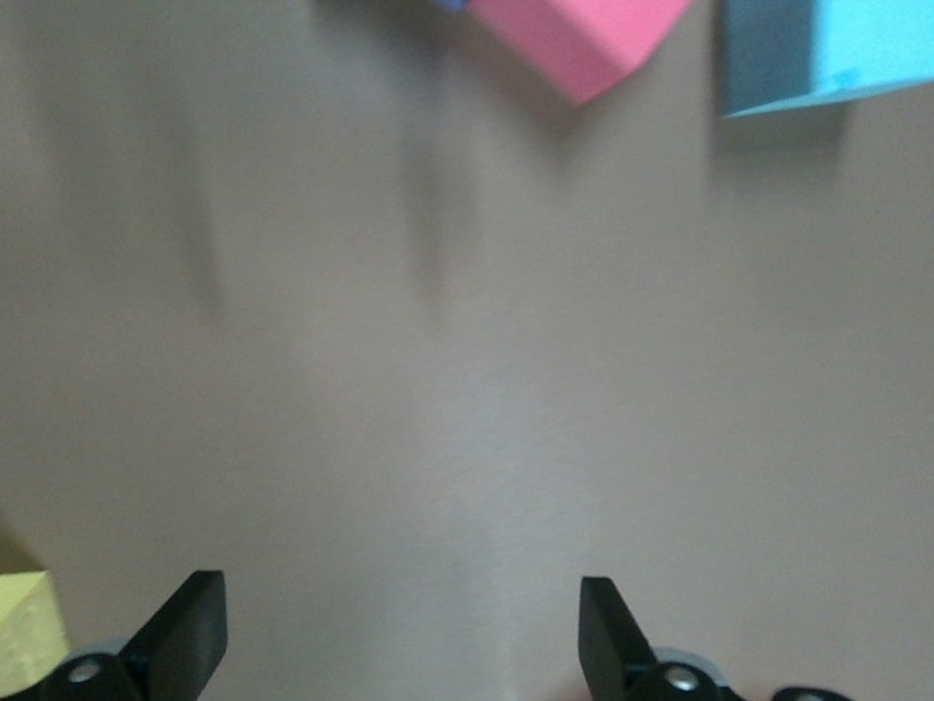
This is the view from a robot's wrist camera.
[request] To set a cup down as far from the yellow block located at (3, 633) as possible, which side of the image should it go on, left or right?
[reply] right
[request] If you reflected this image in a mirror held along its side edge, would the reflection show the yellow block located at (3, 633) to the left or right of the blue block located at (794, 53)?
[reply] right
